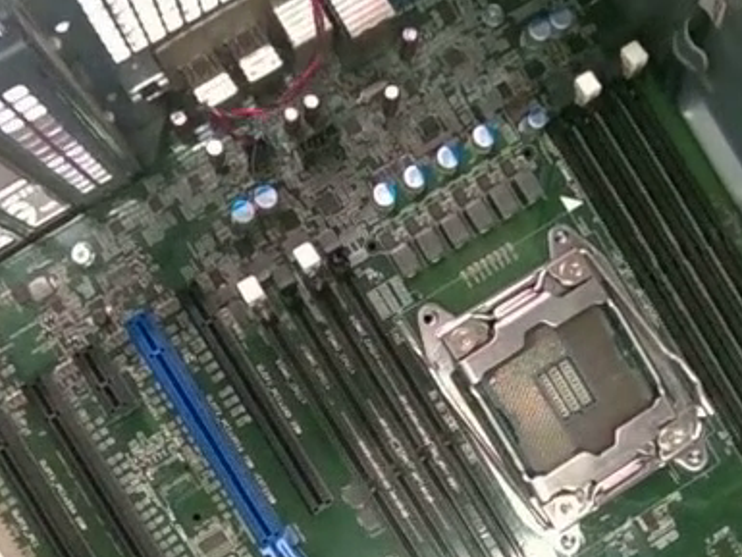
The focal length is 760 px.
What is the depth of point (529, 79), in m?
0.276
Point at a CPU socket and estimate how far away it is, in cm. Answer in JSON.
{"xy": [575, 397], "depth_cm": 27.2}
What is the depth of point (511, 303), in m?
0.270
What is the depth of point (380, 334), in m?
0.265
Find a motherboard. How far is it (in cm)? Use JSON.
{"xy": [438, 344], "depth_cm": 27.1}
